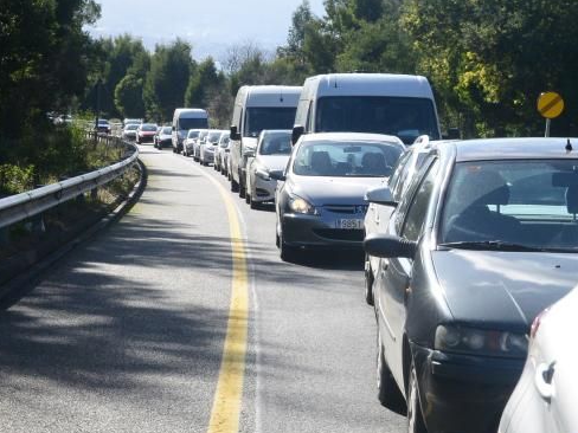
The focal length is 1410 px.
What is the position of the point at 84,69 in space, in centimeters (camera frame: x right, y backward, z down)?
(-735, -5073, -531)

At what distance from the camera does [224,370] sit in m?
9.25

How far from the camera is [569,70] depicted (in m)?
62.3

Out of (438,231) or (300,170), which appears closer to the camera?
(438,231)

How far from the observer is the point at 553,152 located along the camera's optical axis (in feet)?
26.8

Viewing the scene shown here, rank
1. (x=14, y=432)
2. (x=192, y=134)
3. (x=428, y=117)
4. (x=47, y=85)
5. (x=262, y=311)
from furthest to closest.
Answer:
(x=192, y=134)
(x=47, y=85)
(x=428, y=117)
(x=262, y=311)
(x=14, y=432)

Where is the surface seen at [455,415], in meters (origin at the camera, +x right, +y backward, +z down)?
(0.70, -5.98, 0.84)

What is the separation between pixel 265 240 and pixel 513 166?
12339 millimetres

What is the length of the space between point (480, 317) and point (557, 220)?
5.86 ft

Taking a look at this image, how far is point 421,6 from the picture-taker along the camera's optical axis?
231 ft

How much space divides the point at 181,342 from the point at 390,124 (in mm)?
13035

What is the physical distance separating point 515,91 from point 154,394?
193 feet

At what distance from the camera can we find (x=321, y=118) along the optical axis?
2325 cm

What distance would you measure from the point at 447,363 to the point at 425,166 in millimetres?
3200

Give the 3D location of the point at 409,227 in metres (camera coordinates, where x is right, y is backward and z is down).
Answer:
(0.72, -8.54, 0.07)

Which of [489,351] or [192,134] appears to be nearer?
[489,351]

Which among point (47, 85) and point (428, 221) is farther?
point (47, 85)

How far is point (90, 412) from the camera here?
7.73 meters

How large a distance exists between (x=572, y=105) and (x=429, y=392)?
5747 cm

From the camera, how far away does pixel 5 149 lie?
32.9 m

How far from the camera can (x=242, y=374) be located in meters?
9.13

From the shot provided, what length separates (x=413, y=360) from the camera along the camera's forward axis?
21.2 feet

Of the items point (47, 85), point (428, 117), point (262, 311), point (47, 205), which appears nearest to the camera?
point (262, 311)
